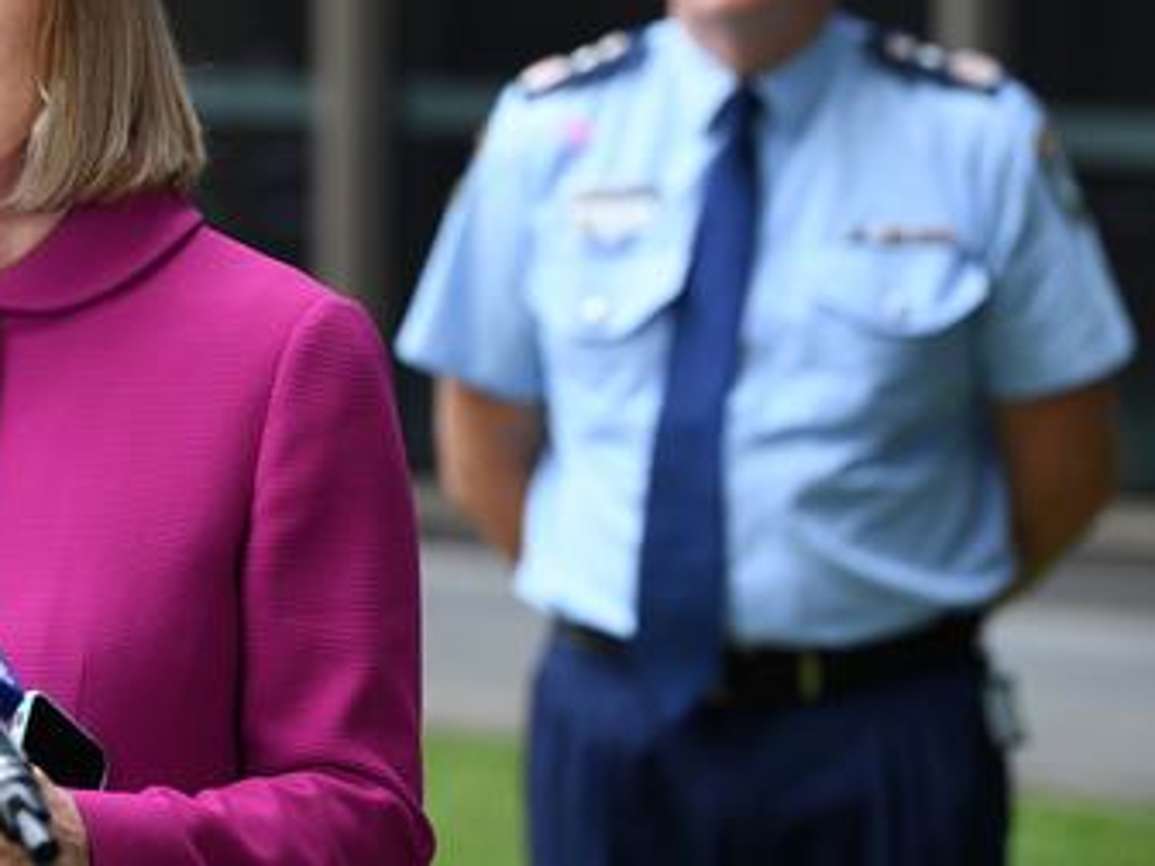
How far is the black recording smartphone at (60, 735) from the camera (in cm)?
526.6
